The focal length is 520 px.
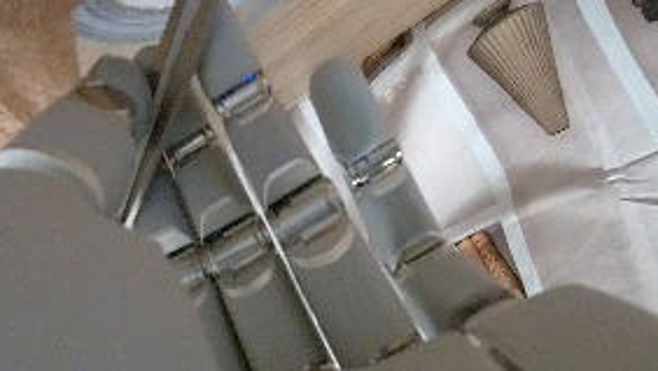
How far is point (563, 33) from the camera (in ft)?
1.80

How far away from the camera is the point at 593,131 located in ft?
1.84

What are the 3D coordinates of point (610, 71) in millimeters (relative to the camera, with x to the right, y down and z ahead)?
(242, -89, 536)

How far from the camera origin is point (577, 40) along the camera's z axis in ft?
1.79

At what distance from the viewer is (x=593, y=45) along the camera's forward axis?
0.54 m

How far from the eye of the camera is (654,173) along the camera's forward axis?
1.762ft

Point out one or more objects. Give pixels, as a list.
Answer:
- metal blade (183, 36)

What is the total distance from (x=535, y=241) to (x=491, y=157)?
96 millimetres

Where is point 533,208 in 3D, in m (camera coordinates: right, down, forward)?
(0.205, 0.026, 0.598)

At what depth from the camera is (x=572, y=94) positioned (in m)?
0.56

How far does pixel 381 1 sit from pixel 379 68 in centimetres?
15.7

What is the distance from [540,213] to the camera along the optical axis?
593mm

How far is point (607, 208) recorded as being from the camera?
0.56 metres
